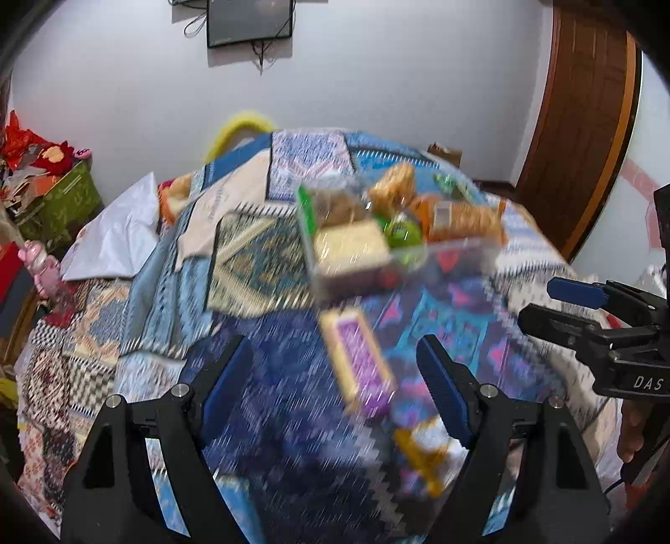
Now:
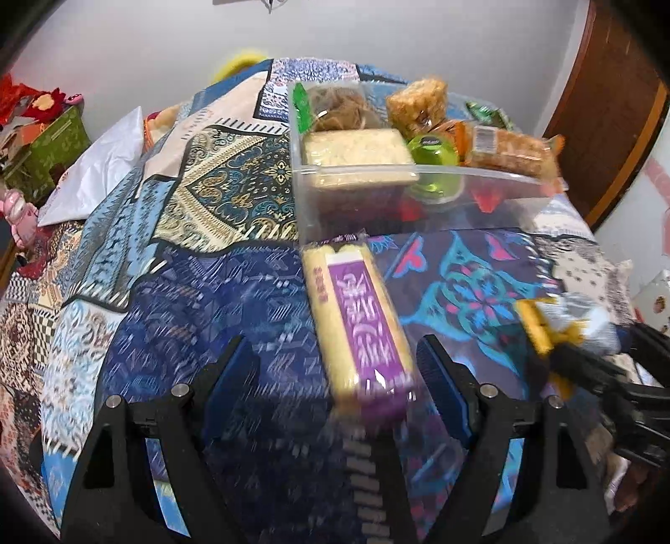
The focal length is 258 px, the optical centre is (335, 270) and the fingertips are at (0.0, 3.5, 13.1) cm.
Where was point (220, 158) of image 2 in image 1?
[244, 240]
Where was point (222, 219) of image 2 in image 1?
[255, 292]
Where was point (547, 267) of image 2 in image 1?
[503, 302]
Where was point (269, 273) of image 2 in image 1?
[296, 330]
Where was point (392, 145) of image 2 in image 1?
[373, 235]
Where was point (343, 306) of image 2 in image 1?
[346, 349]
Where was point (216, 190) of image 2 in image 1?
[246, 268]
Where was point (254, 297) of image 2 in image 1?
[288, 347]
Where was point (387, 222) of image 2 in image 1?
[374, 287]
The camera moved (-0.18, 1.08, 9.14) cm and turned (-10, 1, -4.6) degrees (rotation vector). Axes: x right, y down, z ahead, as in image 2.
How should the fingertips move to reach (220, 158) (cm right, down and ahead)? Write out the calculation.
In image 1: (244, 240)
Lens distortion: too large to triangulate
Depth ≈ 25.5 cm
Right of the camera ≈ -13.3 cm
Down from the camera ≈ -12.9 cm
From the fingertips = (right, down, depth) - fingertips = (-13.3, -12.9, 25.5) - (0.0, 3.5, 13.1) = (-13.3, -16.4, 12.4) cm
If I closed now, would that point be between the fingertips? no
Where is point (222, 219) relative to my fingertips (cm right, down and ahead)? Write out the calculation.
In image 1: (255, 292)
Lens distortion: too large to triangulate
Depth ≈ 21.3 cm
Right of the camera ≈ -10.1 cm
Down from the camera ≈ -4.6 cm
From the fingertips = (right, down, depth) - fingertips = (-10.1, -4.6, 21.3) - (0.0, 3.5, 13.1) = (-10.1, -8.1, 8.2) cm
If I closed now, would that point be between the fingertips? no
